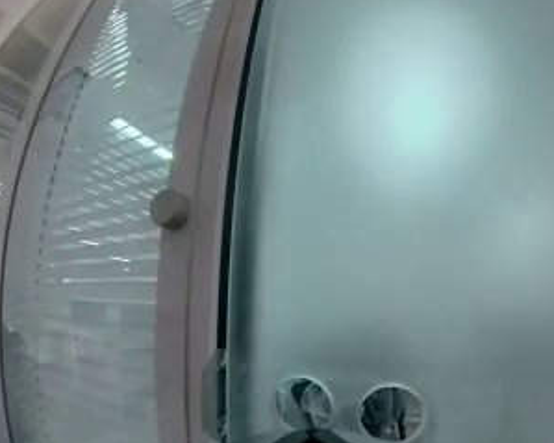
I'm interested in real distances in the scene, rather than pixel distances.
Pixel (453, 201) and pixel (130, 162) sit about 29.9 centimeters from each other.
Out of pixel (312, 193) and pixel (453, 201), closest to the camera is pixel (453, 201).
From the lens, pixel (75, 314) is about 26.9 centimeters away.
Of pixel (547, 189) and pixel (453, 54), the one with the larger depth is pixel (453, 54).
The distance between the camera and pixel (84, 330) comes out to 25.7 centimeters.
